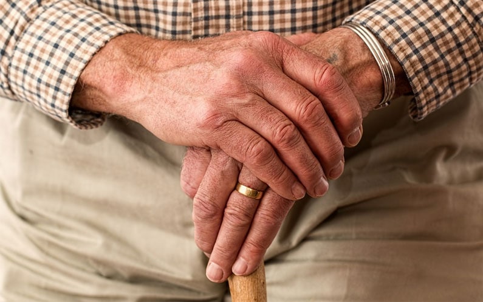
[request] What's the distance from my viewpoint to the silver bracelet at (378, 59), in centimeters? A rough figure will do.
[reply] Approximately 72 centimeters.
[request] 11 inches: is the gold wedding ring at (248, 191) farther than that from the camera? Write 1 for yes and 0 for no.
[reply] 1
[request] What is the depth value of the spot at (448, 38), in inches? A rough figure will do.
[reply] It's roughly 29 inches from the lens.
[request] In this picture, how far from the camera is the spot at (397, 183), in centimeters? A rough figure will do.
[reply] Looks like 80 centimeters.
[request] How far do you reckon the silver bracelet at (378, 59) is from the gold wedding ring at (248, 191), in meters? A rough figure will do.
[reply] It's about 0.15 meters.
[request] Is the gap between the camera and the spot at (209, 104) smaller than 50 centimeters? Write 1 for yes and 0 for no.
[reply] 0
